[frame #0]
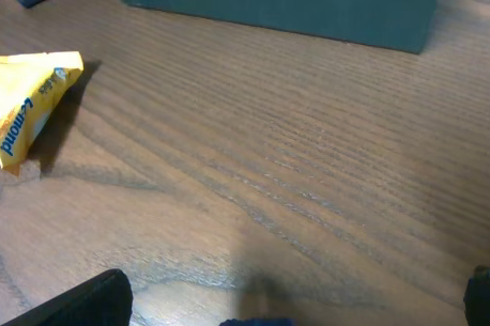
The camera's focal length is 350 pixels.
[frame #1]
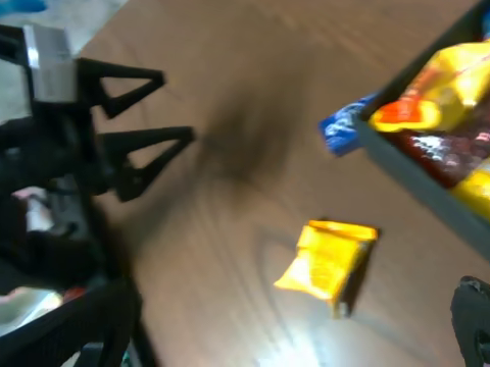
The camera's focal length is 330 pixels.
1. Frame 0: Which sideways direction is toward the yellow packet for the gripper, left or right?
left
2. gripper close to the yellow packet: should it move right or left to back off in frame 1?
left
